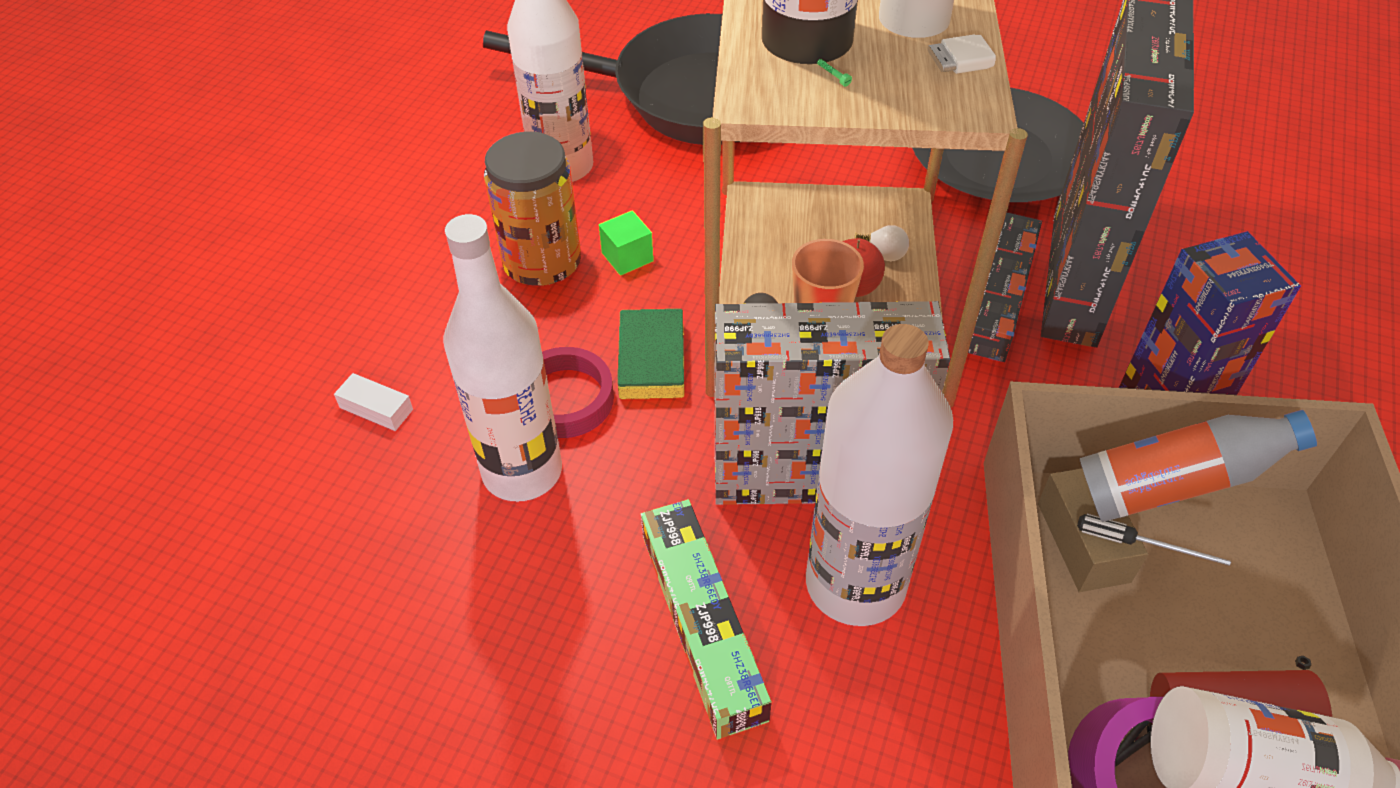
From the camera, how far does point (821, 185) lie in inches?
49.54

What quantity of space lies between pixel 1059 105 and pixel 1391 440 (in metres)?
0.54

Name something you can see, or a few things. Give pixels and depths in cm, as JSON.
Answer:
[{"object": "bottle", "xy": [499, 372], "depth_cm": 86.8}]

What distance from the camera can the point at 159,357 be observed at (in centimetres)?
112.2

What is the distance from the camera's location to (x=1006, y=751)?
85.6 centimetres

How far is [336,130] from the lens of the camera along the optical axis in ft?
4.45

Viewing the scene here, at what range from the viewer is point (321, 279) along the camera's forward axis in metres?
1.19

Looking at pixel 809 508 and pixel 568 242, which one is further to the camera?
pixel 568 242

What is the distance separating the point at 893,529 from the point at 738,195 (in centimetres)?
55.7

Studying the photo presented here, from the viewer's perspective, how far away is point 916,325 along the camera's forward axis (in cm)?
87.0

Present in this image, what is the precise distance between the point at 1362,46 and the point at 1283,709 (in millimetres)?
1102

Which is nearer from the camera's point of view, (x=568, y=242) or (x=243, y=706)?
(x=243, y=706)

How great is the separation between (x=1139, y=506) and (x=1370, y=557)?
20.0 cm

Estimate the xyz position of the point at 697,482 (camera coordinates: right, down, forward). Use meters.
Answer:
(-0.002, 0.082, 1.019)

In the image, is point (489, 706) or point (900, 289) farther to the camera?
point (900, 289)

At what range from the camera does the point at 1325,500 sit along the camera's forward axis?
969 mm

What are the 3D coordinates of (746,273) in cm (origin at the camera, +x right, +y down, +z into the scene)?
(5.0, -12.9, 116.9)

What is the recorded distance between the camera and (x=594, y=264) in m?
1.20
